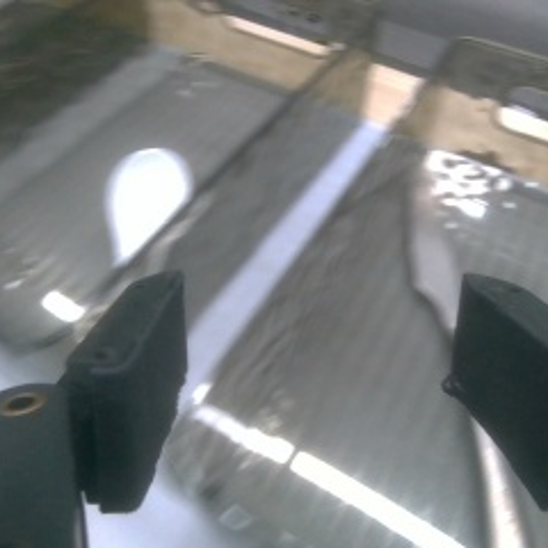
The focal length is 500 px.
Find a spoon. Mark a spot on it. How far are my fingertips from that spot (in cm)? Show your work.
Where the fingertips would meet: pixel (314, 303), depth ≈ 11.2 cm
Spoon: pixel (144, 199), depth ≈ 27.1 cm
Forward = object depth − fingertip depth = 27.1 − 11.2 = 15.9 cm
Right of the fingertips ≈ -8.0 cm
Down from the fingertips ≈ -4.7 cm
Total distance = √(forward² + right² + down²) = √(15.9² + (-8.0)² + (-4.7)²) = 18.4 cm
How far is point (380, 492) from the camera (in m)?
0.204
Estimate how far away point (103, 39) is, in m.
0.394
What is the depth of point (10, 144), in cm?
32.2
